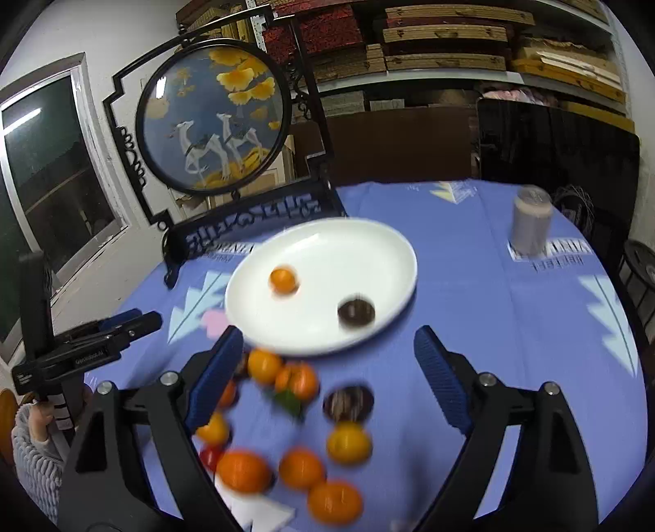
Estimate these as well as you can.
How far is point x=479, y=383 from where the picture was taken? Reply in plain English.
Point x=479, y=383 sits about 6.6cm away.

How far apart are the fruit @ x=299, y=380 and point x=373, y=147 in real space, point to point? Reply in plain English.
Around 105.5cm.

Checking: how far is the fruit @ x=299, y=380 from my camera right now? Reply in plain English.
Its depth is about 20.5cm.

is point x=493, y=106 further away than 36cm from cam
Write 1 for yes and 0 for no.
1

